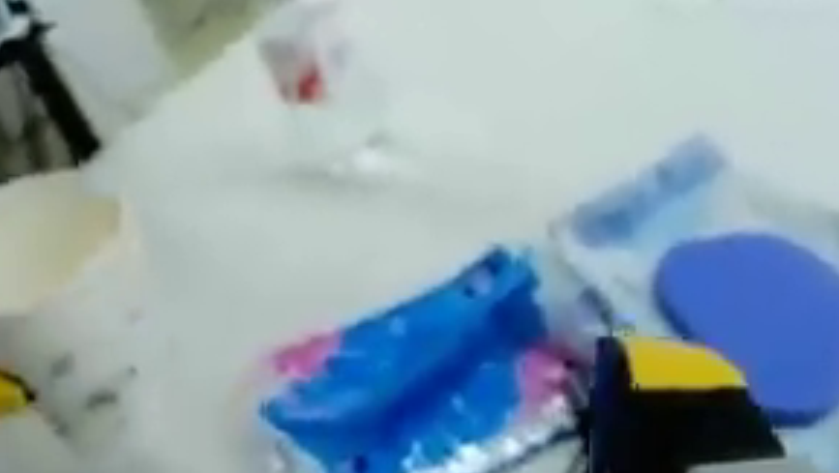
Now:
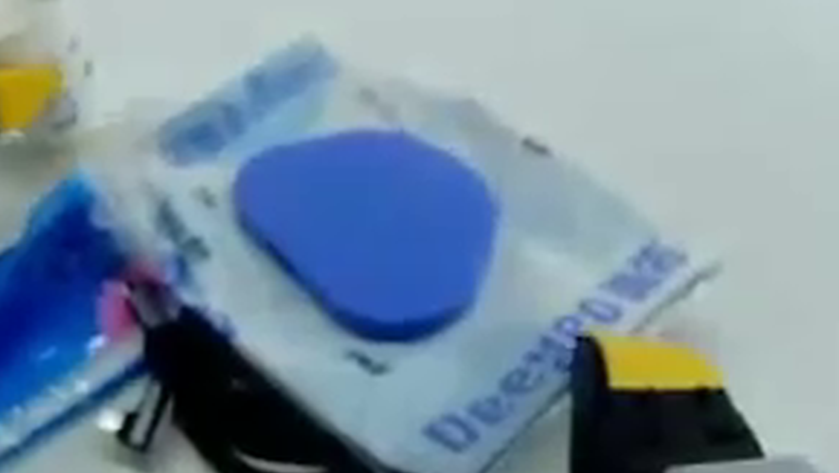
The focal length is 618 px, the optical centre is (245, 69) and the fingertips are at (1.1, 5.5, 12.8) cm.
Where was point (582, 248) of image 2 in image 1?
out of view
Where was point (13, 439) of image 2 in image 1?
out of view
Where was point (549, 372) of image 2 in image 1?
out of view
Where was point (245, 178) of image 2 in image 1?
[664, 269]
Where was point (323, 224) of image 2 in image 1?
[734, 318]
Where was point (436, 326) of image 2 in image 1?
[819, 415]
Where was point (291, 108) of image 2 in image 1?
[688, 202]
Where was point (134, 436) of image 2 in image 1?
out of view
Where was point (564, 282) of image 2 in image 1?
out of view
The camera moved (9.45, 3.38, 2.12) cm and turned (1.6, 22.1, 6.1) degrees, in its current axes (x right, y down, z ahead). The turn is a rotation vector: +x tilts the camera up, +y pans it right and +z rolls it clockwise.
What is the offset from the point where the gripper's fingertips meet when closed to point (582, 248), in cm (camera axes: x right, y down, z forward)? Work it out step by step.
Match in image 1: out of view, so can't triangulate
Depth by eye ~ 14.3 cm
Right of the camera ~ 9.0 cm
Down from the camera ~ 4.8 cm
Offset = (right, down, depth) - fingertips = (9.0, 4.8, 14.3) - (1.1, 5.5, 12.8) = (7.9, -0.7, 1.5) cm
Is that point where the fingertips would close? no
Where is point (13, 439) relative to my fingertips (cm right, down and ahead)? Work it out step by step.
Match in image 1: out of view, so can't triangulate
Depth by eye ~ 17.8 cm
Right of the camera ~ -8.2 cm
Down from the camera ~ 13.1 cm
Offset = (right, down, depth) - fingertips = (-8.2, 13.1, 17.8) - (1.1, 5.5, 12.8) = (-9.3, 7.6, 5.0) cm
Is that point where the fingertips would close? no
